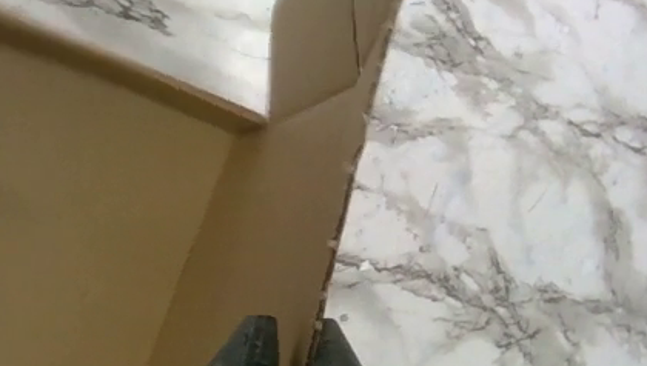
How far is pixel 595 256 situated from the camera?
49.7cm

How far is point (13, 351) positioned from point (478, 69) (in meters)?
0.341

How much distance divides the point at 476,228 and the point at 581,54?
5.69 inches

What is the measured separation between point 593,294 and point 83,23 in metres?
0.397

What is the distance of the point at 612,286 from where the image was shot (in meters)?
0.504

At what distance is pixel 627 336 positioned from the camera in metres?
0.512

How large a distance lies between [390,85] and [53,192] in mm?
217

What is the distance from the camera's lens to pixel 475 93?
1.503ft

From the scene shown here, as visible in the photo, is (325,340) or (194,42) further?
(194,42)

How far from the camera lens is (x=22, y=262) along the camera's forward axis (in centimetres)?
37.4

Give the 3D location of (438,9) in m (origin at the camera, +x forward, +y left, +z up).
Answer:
(0.446, -0.074, 0.111)

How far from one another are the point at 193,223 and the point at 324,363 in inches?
12.01

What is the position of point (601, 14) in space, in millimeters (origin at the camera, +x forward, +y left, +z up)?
(485, -196, 118)

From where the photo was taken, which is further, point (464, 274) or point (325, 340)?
point (464, 274)

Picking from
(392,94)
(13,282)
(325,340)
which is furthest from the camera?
(392,94)

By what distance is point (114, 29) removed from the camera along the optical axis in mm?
386

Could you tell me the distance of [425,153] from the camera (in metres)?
0.450

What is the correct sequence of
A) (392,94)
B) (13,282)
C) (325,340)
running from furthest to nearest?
(392,94)
(13,282)
(325,340)

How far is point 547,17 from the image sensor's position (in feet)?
1.547

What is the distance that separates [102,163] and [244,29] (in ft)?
0.377

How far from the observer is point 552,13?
472 millimetres

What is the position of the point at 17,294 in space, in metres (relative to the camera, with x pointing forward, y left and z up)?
(0.374, 0.174, -0.064)

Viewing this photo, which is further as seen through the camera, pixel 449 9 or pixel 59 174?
pixel 449 9
